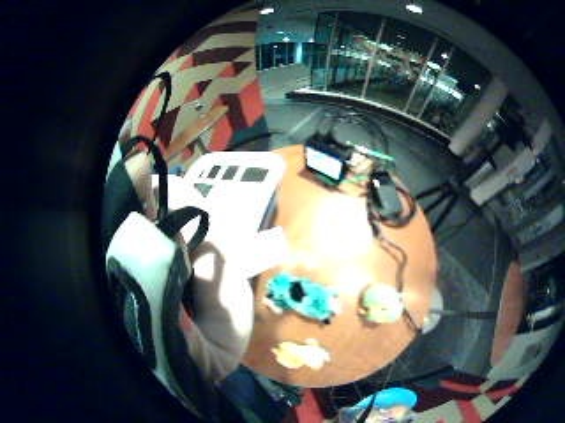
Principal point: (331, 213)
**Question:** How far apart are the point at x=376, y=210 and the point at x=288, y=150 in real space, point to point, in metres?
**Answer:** 0.356

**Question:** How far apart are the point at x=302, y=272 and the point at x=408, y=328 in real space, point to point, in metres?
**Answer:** 0.298

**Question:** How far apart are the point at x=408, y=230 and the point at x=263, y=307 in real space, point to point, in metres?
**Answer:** 0.410

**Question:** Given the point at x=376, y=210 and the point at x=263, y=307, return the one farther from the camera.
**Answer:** point at x=376, y=210

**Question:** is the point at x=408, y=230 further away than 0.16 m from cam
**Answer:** yes

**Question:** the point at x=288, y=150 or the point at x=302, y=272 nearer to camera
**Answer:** point at x=302, y=272

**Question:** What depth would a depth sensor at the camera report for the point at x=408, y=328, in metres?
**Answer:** 0.241

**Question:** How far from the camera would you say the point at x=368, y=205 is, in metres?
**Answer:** 0.375

